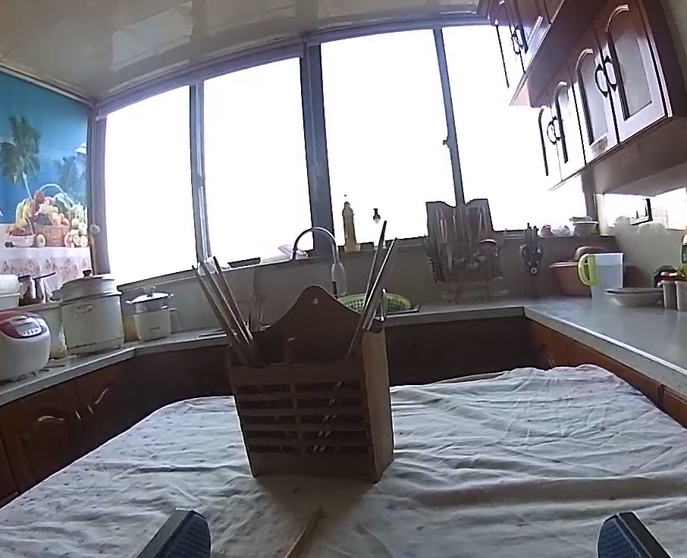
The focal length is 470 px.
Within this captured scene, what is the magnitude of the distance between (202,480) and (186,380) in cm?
126.4

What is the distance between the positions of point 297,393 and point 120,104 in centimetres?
271.5

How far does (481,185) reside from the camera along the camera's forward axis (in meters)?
2.15

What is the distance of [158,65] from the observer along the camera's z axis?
2.36m

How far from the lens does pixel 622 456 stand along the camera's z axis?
0.36m

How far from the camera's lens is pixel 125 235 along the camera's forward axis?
2510 millimetres

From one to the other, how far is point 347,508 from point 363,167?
80.54 inches

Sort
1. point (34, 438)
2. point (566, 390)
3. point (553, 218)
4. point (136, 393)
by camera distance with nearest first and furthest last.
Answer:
1. point (566, 390)
2. point (34, 438)
3. point (136, 393)
4. point (553, 218)

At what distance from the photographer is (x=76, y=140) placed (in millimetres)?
2331

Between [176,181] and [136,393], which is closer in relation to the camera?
[136,393]

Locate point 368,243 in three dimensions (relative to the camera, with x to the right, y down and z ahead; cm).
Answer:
(10.8, -15.9, 210.7)

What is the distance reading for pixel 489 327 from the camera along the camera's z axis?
142.3cm

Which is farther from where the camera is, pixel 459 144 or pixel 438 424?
pixel 459 144

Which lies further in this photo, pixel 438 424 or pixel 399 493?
pixel 438 424

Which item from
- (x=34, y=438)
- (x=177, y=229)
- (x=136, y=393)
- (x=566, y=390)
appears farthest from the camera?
(x=177, y=229)

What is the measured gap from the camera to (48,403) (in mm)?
1180

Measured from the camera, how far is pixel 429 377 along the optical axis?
1.46 meters

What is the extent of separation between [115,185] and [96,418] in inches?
63.41

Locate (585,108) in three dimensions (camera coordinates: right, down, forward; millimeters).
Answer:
(763, -606, 1339)

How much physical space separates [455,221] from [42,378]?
5.120 feet

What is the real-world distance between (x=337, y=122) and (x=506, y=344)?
1.45 meters

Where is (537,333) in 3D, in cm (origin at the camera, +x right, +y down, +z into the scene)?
(55.1, 14.2, 124.6)

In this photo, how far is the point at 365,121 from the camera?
2.27 meters
